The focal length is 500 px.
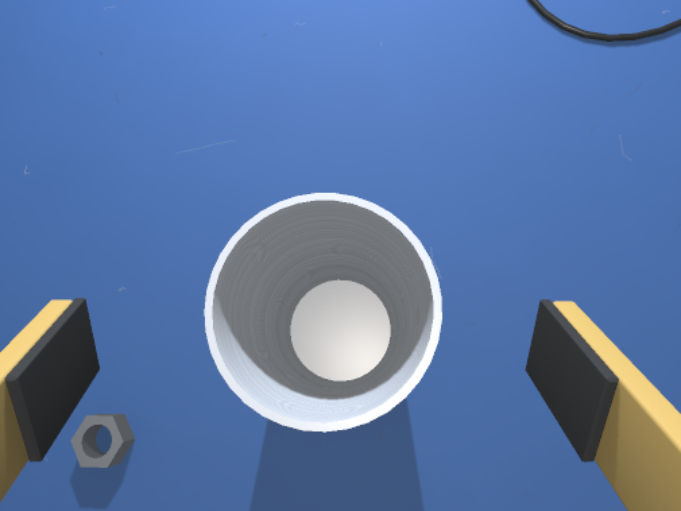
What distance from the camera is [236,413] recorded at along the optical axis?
270 millimetres

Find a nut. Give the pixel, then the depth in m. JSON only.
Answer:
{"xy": [89, 444], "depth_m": 0.266}

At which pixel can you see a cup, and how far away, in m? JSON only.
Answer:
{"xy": [322, 312], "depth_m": 0.276}

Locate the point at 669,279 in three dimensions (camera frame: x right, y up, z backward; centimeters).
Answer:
(17.3, -1.3, -27.1)

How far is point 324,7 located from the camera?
32.8 centimetres

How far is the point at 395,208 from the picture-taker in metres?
0.291

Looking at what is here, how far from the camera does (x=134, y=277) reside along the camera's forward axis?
0.293 m

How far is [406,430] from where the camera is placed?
0.860ft

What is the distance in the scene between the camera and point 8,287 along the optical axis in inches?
11.71

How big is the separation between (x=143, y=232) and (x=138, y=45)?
0.445ft

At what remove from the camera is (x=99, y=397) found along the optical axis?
27.8 centimetres

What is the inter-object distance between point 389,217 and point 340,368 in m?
0.112

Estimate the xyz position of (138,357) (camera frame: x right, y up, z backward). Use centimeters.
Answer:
(-11.7, -5.9, -28.1)

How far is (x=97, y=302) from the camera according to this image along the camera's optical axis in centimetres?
29.1
